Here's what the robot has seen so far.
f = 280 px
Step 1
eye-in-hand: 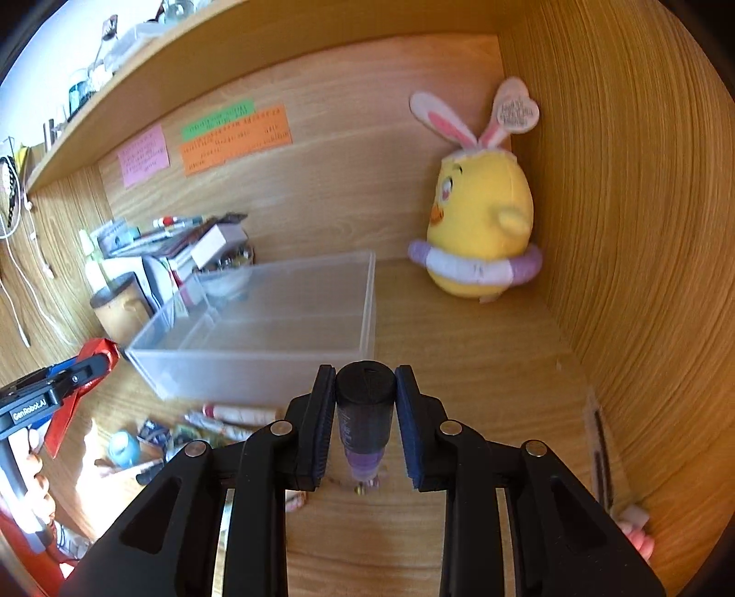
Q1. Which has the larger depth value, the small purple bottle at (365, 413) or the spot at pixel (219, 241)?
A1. spot at pixel (219, 241)

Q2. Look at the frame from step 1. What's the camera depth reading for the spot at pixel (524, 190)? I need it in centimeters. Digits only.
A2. 23.5

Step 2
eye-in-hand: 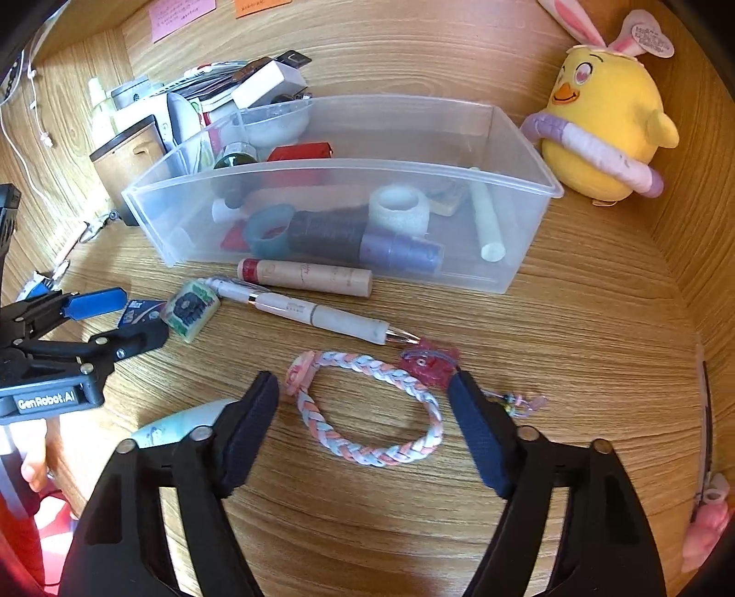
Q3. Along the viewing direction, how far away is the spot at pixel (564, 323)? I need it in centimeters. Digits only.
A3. 13.4

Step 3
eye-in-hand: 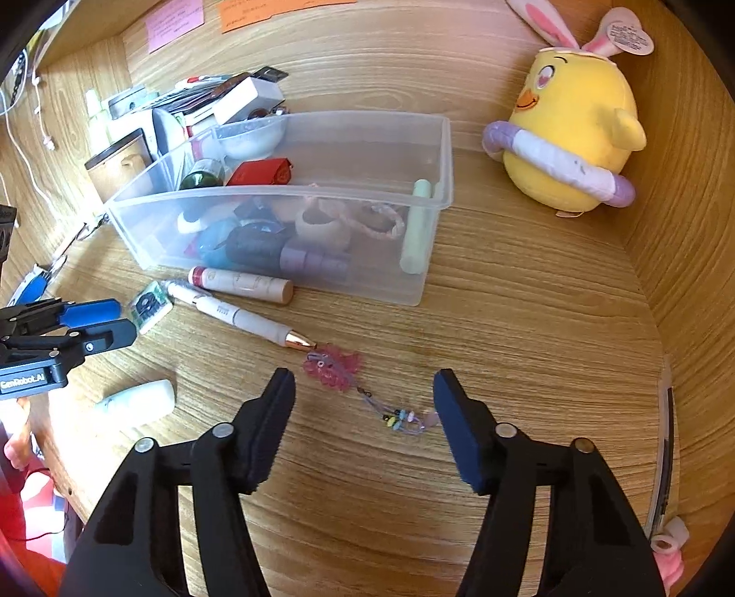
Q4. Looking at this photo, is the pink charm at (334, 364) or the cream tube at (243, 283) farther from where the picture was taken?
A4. cream tube

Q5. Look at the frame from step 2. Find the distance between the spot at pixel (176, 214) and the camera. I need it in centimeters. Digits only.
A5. 14.7

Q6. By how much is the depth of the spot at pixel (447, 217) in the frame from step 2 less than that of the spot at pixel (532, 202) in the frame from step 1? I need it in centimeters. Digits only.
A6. 12.8

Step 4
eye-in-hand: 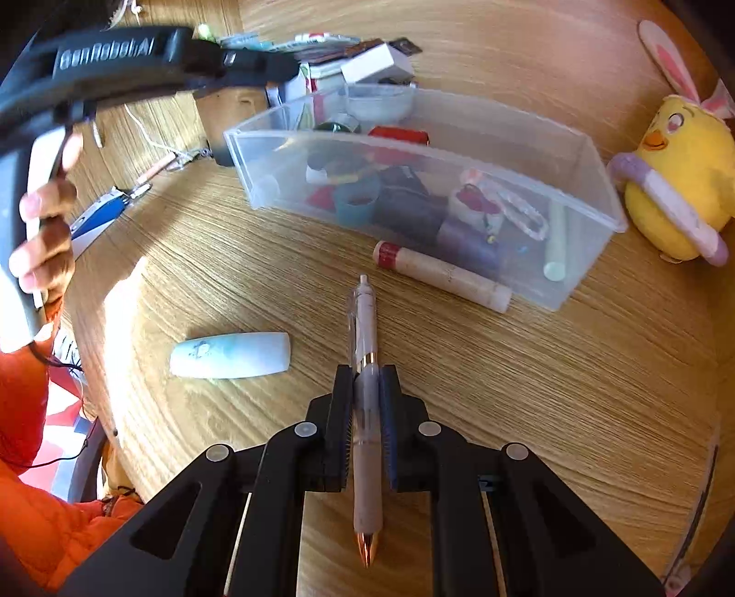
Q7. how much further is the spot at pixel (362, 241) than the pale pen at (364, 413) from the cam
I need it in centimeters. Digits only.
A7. 8.0

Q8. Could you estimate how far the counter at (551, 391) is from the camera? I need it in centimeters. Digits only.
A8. 11.6

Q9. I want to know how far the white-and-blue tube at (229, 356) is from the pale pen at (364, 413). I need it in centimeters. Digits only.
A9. 7.3

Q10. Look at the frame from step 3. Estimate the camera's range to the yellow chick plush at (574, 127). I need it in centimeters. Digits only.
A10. 13.9

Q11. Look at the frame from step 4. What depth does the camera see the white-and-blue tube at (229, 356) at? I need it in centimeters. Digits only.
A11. 12.9

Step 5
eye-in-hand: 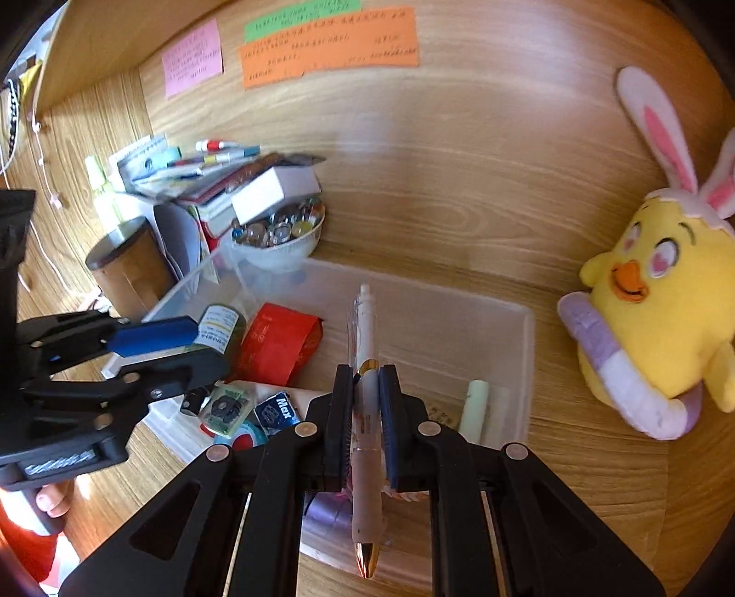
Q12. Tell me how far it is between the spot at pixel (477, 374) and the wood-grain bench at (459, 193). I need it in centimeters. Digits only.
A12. 16.9

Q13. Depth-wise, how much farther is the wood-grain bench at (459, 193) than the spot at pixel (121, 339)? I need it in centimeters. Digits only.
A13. 13.4

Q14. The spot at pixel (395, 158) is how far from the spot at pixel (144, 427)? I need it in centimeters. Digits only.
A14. 35.4

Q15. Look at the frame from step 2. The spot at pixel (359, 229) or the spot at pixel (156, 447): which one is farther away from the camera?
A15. spot at pixel (359, 229)

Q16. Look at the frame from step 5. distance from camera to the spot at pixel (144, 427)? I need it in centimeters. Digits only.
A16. 18.6

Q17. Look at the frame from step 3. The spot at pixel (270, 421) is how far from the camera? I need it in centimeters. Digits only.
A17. 8.0

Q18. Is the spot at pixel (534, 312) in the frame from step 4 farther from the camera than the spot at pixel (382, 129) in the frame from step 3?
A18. No

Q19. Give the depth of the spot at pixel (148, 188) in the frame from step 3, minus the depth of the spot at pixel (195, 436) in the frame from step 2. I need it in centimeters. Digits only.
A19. 12.4

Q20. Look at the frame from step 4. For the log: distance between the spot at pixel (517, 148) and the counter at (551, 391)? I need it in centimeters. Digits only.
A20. 21.2

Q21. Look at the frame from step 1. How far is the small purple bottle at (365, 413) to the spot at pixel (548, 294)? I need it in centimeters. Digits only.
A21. 29.6

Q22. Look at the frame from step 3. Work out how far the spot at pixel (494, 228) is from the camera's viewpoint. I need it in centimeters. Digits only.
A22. 21.0

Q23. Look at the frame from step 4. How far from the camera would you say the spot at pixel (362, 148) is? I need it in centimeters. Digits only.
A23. 13.1

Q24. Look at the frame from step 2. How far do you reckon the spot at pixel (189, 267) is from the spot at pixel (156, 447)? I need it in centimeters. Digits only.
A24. 16.7

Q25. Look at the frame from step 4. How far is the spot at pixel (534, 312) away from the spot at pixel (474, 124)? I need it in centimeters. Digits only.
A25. 18.4

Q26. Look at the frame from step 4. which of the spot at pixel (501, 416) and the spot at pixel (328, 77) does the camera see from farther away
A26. spot at pixel (328, 77)

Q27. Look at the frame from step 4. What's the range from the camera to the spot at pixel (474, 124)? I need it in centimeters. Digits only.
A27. 21.0

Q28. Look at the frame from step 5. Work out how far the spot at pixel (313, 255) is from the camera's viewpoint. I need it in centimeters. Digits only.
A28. 34.2

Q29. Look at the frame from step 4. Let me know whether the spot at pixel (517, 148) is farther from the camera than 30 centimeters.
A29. No

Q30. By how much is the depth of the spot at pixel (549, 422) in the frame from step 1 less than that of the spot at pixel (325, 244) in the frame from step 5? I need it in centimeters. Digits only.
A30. 17.3

